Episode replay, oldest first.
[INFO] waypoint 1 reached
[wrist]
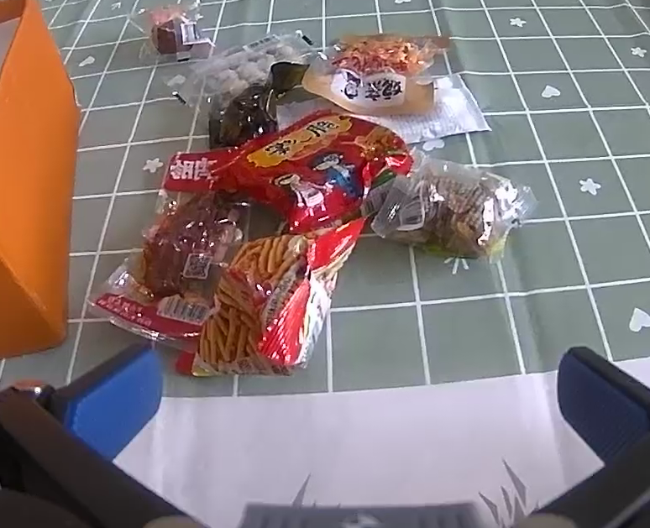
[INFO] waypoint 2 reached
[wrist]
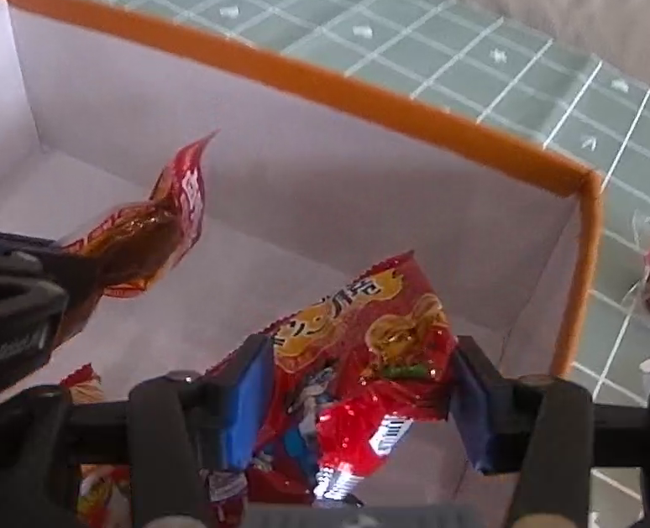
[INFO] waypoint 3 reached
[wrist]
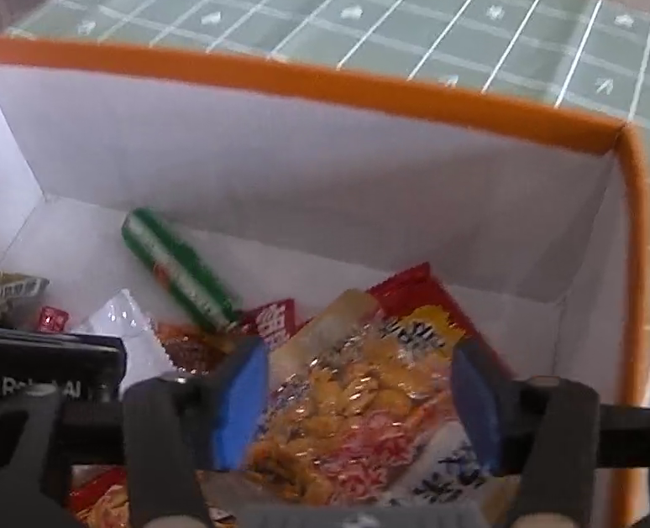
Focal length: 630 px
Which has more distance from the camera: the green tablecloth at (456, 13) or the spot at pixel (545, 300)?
the green tablecloth at (456, 13)

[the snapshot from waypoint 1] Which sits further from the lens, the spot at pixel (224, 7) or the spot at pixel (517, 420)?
the spot at pixel (224, 7)

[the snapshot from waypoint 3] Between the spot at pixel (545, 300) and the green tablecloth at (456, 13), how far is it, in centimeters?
25.3 cm

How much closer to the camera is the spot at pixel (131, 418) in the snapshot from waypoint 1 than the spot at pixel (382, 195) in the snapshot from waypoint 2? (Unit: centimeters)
14.4 cm

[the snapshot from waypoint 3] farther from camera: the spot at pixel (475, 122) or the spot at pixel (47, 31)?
the spot at pixel (47, 31)

